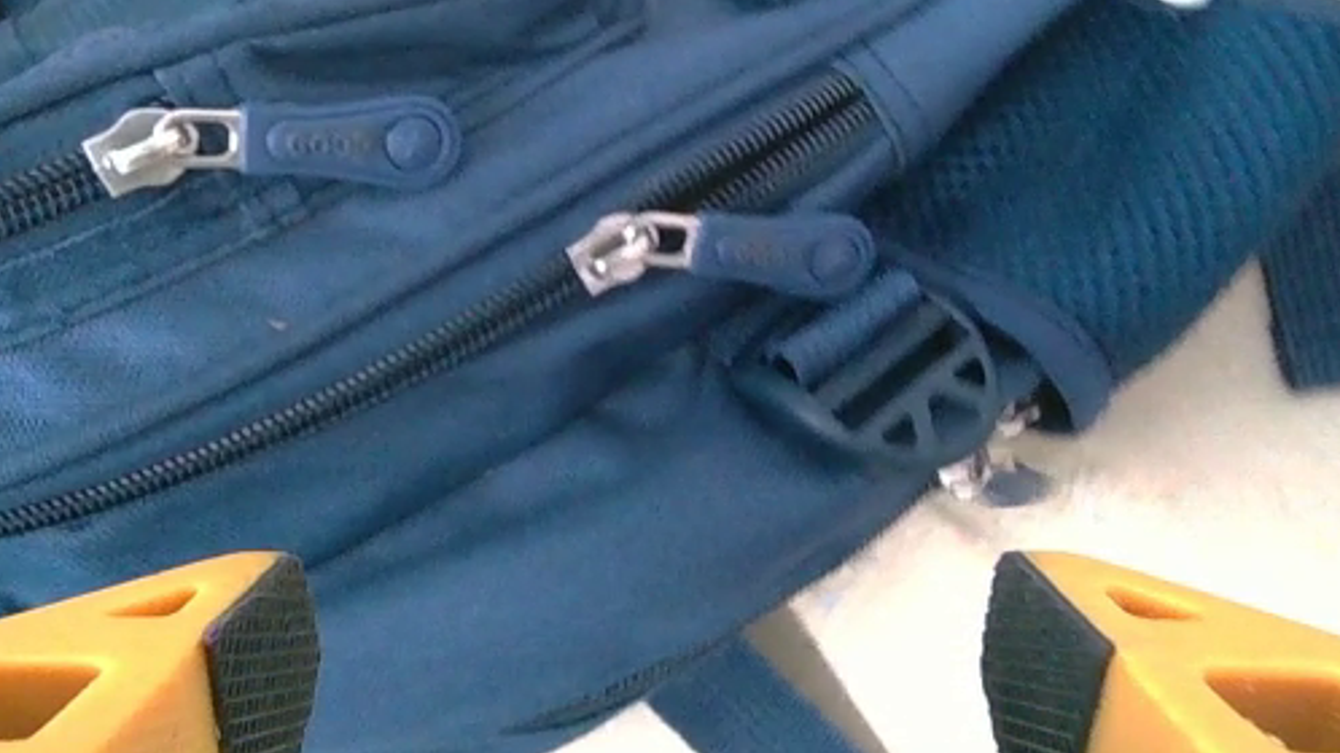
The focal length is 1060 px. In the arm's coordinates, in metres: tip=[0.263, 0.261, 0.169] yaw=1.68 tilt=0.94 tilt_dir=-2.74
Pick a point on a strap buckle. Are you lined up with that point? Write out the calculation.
Strap buckle: at (878, 375)
Where the gripper would land if lowered straight down: (930, 667)
Offset right in the picture ~ 0.010 m (measured parallel to the ground, though from here the point appears left of the landing spot)
Offset up in the picture ~ 0.038 m
Picture right, in the arm's axes = (cos(yaw), sin(yaw)) = (cos(1.68), sin(1.68)) = (-0.109, 0.994)
Picture up, in the arm's axes = (-sin(yaw), cos(yaw)) = (-0.994, -0.109)
Move = offset right * picture right + offset up * picture up = 0.010 * (-0.109, 0.994) + 0.038 * (-0.994, -0.109) = (-0.039, 0.006) m
Target = tip + move = (0.263, 0.261) + (-0.039, 0.006) = (0.224, 0.267) m
Distance to move = sqrt((-0.039)**2 + 0.006**2) = 0.039 m
Lined up (within 0.02 m)? 0.039 >= 0.02, so no
